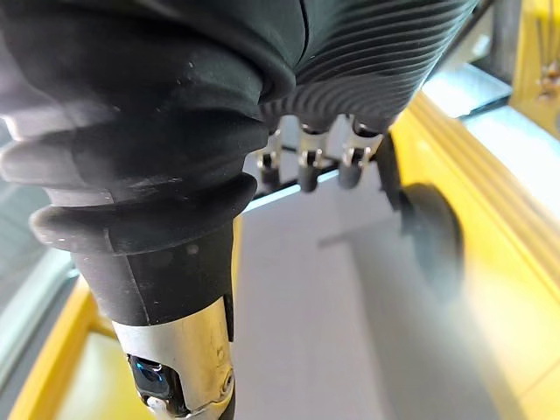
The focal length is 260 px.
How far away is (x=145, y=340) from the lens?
0.069m

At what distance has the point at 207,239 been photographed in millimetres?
64

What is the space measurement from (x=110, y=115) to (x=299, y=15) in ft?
0.156

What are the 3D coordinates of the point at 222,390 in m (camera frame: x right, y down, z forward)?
(-0.016, 0.055, 0.085)

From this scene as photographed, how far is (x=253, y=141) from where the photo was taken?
64mm

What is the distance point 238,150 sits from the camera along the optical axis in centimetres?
6.0

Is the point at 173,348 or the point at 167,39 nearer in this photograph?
the point at 167,39

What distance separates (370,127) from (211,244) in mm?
103

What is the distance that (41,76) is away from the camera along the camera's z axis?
0.137ft

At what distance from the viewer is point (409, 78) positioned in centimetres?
9.2

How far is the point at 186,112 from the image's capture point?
51 mm

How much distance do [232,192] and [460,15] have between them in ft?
0.256

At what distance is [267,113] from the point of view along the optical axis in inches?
4.30

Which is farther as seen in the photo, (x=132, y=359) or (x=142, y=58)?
(x=132, y=359)

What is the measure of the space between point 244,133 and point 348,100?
6.2cm

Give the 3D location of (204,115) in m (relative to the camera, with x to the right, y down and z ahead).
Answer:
(-0.014, -0.021, 0.053)

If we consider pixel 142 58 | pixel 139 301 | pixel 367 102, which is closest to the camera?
pixel 142 58

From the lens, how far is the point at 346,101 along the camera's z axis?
4.08 inches

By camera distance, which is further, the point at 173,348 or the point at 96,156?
the point at 173,348

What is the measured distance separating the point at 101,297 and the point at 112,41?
2.19 inches

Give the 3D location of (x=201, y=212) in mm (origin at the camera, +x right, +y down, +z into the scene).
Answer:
(-16, -2, 59)

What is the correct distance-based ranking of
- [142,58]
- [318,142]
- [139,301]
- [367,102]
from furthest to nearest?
[318,142], [367,102], [139,301], [142,58]

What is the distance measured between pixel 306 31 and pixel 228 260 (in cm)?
6.3
